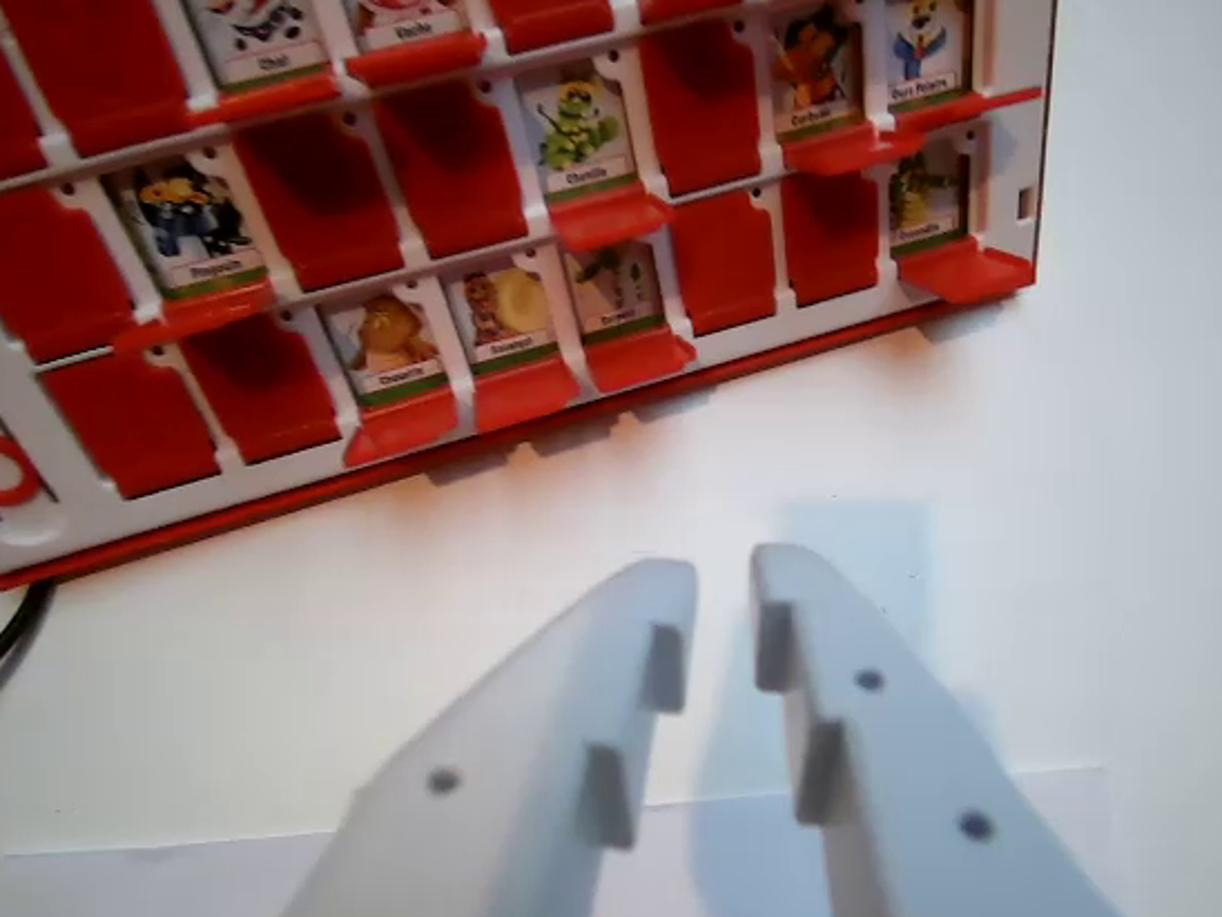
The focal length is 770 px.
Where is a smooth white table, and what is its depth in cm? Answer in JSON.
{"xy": [1194, 429], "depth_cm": 24.0}
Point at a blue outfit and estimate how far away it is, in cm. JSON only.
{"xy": [915, 54], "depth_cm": 20.4}
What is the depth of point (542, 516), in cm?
22.7
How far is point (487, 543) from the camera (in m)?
0.22
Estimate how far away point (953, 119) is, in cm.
20.5
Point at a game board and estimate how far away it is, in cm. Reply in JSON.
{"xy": [480, 228], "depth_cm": 19.2}
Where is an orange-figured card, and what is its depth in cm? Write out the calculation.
Location: (815, 68)
Edge pixels: (772, 75), (863, 71)
Size in the image = √((863 - 772)² + (75 - 71)²) = 91 px
Actual size ≈ 2.5 cm
Depth = focal length × actual size / size in the image = 770 × 2.5 / 91 = 21.2 cm
